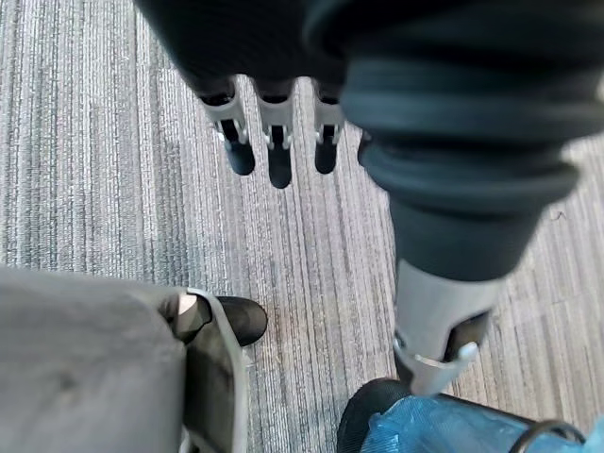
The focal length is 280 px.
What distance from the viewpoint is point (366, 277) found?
0.49m

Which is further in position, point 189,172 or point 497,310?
point 497,310

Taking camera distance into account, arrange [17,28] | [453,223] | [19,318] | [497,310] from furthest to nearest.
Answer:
[497,310]
[17,28]
[19,318]
[453,223]

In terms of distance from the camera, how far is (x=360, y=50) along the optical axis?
49mm

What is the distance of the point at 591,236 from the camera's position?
861 millimetres

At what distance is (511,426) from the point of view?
0.30 m

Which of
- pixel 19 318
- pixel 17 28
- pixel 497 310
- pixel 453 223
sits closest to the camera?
pixel 453 223

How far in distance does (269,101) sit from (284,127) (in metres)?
0.03

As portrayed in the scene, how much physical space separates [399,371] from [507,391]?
67.9cm

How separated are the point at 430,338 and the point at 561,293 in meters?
0.91

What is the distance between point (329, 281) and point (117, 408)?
1.196 ft

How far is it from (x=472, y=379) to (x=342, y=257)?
35.6 cm

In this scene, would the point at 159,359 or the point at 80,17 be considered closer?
the point at 159,359

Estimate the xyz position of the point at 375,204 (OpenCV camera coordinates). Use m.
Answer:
(0.119, -0.052, 0.523)

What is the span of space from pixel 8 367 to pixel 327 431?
42.0cm

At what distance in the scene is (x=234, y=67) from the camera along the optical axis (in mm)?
67

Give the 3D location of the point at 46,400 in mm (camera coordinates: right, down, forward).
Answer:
(-88, 56, 93)

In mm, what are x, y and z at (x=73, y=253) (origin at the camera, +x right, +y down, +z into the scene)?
(-279, 25, 336)

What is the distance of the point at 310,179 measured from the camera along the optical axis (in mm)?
478

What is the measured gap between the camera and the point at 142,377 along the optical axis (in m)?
0.12

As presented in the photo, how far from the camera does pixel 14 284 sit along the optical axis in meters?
0.08

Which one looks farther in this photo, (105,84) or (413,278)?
(105,84)

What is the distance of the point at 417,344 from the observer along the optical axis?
0.228 ft
